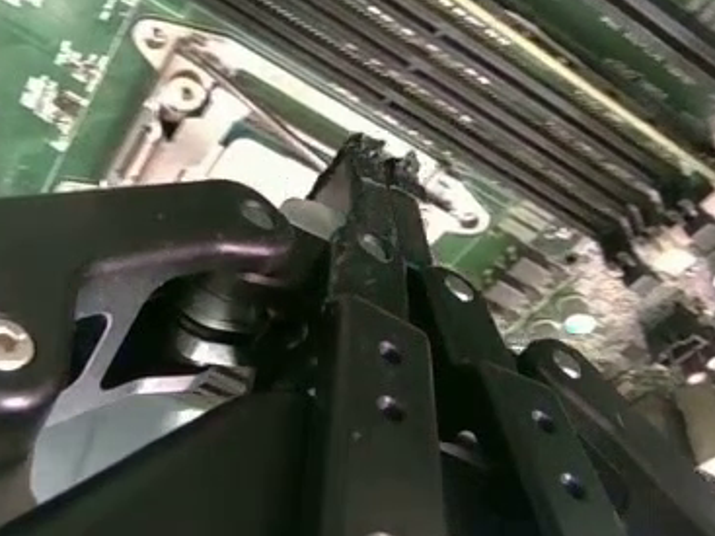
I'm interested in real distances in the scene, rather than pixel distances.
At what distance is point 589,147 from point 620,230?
0.025 m

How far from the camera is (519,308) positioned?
23.1 centimetres

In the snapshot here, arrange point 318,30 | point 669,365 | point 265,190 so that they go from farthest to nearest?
point 669,365, point 265,190, point 318,30

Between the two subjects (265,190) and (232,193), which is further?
(265,190)

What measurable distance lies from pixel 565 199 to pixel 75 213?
141 mm

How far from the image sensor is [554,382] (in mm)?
112

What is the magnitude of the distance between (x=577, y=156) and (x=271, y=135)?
2.97 inches

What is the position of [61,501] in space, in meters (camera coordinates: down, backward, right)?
(0.020, -0.064, -0.025)

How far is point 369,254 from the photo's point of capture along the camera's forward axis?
117 millimetres

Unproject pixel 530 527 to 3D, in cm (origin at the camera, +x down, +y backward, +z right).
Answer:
(2.6, -7.9, 1.7)

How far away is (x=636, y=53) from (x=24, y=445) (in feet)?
0.515

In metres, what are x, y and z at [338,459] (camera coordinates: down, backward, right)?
(0.018, -0.072, -0.002)

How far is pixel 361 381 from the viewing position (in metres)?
0.084

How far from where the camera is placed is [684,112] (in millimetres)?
187

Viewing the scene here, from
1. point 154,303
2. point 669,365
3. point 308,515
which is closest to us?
point 308,515

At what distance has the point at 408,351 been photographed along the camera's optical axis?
3.69 inches

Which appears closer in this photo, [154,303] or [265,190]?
[154,303]

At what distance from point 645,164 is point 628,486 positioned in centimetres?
10.9

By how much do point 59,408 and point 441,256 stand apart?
0.467ft

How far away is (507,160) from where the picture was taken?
19.4 cm

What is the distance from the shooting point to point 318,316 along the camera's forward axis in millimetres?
102

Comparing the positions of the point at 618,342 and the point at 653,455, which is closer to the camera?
the point at 653,455

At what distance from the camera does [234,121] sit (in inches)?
7.28
